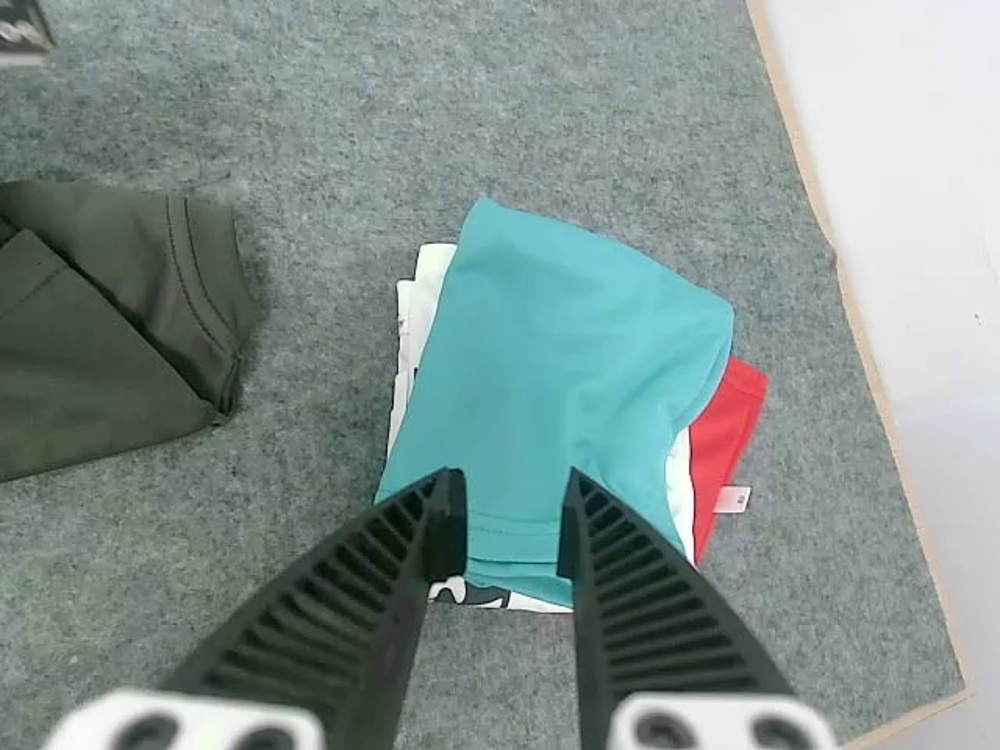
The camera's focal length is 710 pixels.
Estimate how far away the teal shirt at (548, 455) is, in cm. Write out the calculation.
Real size ≈ 16.4 cm
Endpoints: (507, 587), (616, 241)
Apparent size = √((616 − 507)² + (587 − 241)²) = 363 px
Depth = focal length × real size / apparent size = 710 × 16.4 / 363 = 32.1 cm
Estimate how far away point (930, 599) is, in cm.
44.0
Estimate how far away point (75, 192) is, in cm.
30.7
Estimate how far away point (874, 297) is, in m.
0.495
